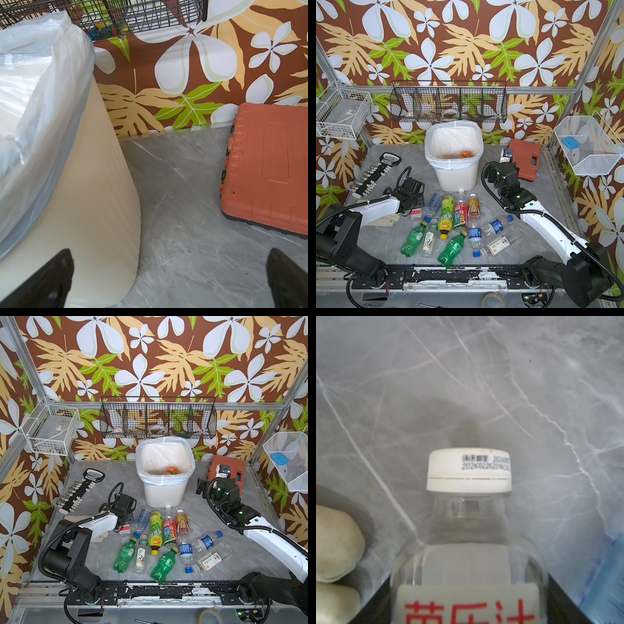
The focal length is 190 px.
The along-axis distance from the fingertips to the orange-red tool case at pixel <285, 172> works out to 22 cm.
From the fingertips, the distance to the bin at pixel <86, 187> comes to 10 cm.
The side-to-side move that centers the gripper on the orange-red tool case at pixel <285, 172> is 20 cm right.
